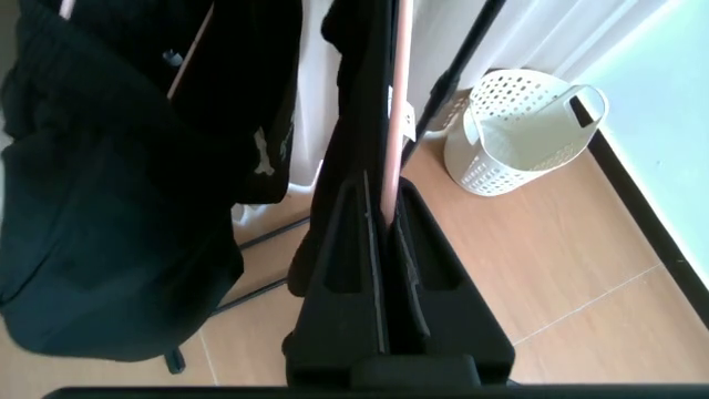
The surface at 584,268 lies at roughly 135.0 centimeters from the camera.
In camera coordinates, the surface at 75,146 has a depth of 19.4 centimeters.
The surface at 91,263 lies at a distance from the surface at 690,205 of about 165.8 centimeters.
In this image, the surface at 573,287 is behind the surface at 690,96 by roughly 21.9 centimeters.
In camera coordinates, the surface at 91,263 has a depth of 22.6 centimeters.
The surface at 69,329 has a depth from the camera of 23.5 centimeters.
